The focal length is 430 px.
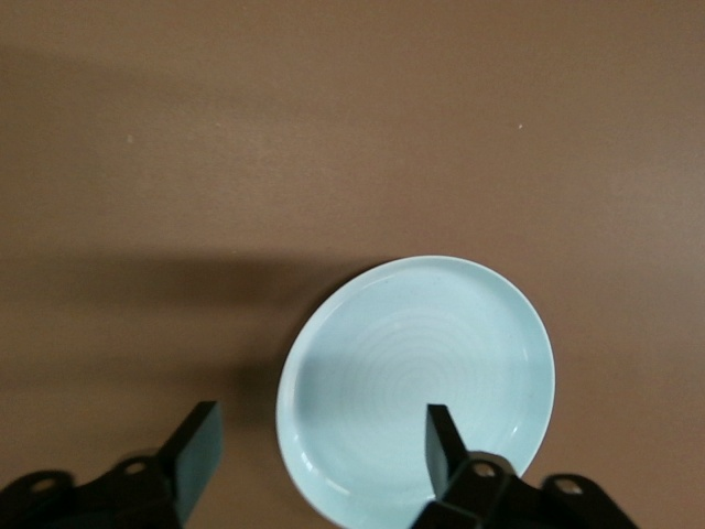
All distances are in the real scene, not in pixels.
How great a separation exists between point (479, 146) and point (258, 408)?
217 millimetres

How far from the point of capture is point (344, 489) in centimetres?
27.6

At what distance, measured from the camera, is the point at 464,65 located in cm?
26.7

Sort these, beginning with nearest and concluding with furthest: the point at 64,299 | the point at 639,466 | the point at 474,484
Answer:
the point at 474,484 < the point at 64,299 < the point at 639,466

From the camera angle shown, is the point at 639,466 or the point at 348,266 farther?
the point at 639,466

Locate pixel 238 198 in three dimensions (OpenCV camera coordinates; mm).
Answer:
(-67, -39, 246)

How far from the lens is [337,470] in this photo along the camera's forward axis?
0.275 m

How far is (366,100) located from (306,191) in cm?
6.5

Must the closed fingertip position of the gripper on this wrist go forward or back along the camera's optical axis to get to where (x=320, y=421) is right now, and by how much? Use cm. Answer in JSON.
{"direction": "forward", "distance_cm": 10.5}

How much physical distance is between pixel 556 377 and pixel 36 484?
30.4 centimetres

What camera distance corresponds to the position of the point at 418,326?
276 mm

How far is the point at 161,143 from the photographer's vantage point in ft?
0.768

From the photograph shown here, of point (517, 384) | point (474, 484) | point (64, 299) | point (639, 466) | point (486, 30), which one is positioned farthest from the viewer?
point (639, 466)

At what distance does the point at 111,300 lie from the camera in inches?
9.33

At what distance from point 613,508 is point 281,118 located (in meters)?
0.230

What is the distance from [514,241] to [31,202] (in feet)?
0.943

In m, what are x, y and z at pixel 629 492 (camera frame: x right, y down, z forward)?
(0.217, 0.179, 0.334)

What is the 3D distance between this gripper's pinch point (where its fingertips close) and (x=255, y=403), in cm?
11.2

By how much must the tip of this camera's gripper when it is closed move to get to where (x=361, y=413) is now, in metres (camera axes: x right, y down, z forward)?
(0.015, 0.036, 0.111)

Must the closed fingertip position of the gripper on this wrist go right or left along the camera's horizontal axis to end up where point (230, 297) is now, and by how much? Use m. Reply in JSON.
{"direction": "left", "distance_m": 0.063}

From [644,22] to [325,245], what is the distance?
27.0 centimetres

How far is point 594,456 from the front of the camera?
322 mm

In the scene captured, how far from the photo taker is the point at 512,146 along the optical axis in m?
0.280

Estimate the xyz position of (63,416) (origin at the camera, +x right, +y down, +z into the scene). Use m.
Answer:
(-0.165, 0.084, 0.238)

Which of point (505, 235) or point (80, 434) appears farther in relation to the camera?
point (505, 235)

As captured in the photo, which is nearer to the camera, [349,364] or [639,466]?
[349,364]

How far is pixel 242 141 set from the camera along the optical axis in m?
0.243
